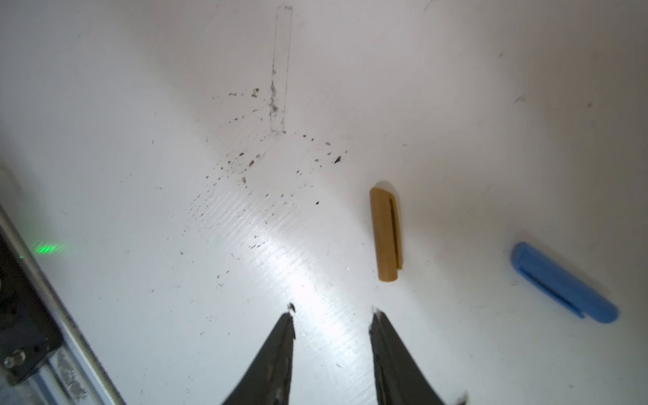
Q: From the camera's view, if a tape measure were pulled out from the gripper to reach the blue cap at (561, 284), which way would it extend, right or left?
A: right
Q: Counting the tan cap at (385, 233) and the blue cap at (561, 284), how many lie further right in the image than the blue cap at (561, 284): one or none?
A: none
